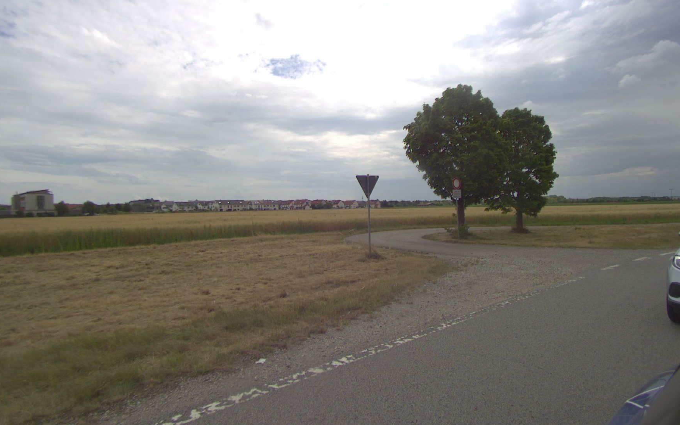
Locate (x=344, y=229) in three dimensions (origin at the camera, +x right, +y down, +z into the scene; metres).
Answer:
(0.32, 1.15, 27.94)

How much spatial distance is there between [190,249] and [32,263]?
5030 millimetres

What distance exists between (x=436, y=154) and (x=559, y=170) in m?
11.3

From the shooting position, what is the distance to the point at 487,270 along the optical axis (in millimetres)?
10145

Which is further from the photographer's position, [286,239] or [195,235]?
[195,235]

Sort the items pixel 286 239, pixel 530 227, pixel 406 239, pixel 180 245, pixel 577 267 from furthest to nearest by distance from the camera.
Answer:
pixel 530 227, pixel 406 239, pixel 286 239, pixel 180 245, pixel 577 267

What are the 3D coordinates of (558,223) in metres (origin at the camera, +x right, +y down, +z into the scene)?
(18.90, 0.89, 34.02)

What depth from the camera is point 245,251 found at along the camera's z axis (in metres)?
14.7

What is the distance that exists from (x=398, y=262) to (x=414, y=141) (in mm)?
11655

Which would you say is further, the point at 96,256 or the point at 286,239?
the point at 286,239

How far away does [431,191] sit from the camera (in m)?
20.9

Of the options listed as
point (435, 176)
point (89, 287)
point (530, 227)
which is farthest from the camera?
point (530, 227)

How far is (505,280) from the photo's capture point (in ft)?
28.5

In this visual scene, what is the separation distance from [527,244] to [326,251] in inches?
354

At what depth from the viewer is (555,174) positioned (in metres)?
26.6

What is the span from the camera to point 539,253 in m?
13.5

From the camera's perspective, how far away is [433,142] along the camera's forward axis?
23.4m

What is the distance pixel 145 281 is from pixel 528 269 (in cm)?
949

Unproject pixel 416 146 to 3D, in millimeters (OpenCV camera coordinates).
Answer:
(4288, -3580, 21730)

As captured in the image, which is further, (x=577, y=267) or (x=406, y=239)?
(x=406, y=239)

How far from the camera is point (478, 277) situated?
902 cm

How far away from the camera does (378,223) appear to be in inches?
1301

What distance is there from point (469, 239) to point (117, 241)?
17.0m
